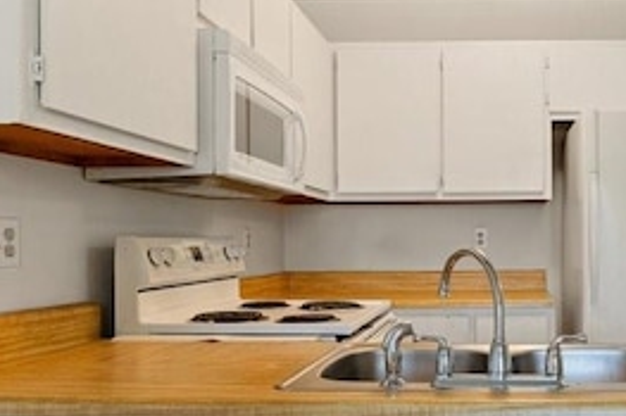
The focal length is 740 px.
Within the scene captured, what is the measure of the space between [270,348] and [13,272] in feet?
1.85

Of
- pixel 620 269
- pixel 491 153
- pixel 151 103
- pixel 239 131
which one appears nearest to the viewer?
pixel 151 103

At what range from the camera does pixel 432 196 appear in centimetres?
330

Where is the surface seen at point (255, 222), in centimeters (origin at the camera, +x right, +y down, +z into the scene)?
(-22, 7, 338)

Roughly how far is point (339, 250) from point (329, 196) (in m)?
0.45

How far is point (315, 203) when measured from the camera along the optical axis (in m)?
3.69

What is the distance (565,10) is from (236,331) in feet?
7.60

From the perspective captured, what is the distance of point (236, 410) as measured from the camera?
3.81 ft

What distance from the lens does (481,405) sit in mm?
1067

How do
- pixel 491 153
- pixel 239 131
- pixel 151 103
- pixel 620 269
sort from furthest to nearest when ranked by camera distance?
1. pixel 491 153
2. pixel 620 269
3. pixel 239 131
4. pixel 151 103

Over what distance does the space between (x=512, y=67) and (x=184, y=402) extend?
97.3 inches

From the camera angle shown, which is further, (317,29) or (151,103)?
(317,29)

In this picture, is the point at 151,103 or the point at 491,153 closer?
the point at 151,103

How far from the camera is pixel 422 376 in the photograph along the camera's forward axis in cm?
170

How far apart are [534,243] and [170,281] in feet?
6.21

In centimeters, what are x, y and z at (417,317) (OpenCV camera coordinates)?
(43, 44, 298)

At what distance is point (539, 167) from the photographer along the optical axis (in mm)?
3157

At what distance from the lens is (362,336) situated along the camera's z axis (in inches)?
87.5

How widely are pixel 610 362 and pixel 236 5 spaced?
140cm

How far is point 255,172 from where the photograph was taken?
2147mm

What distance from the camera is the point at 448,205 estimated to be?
359 cm

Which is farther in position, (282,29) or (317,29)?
(317,29)

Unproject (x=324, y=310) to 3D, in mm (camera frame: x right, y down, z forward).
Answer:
(51, 361, 2656)
